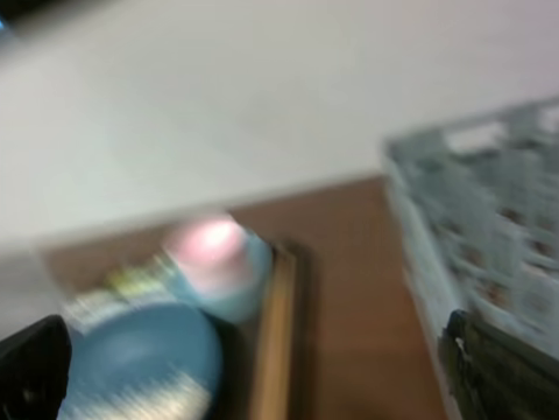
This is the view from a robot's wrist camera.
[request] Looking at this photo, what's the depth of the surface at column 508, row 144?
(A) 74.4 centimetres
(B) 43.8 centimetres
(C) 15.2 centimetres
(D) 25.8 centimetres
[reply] (B) 43.8 centimetres
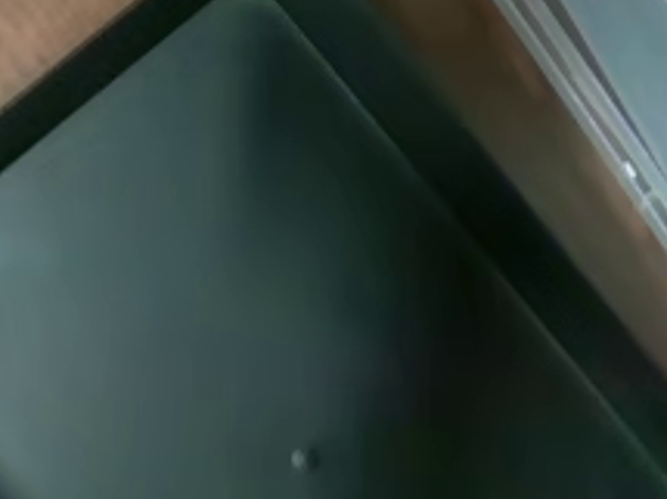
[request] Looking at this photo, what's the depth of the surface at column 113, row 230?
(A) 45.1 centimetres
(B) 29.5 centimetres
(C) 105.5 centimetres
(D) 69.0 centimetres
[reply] (B) 29.5 centimetres
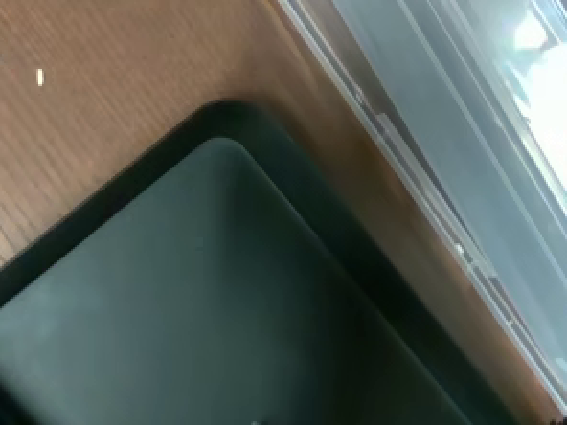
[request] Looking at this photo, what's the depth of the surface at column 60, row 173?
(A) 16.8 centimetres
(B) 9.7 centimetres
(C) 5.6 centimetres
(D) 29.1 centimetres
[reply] (D) 29.1 centimetres
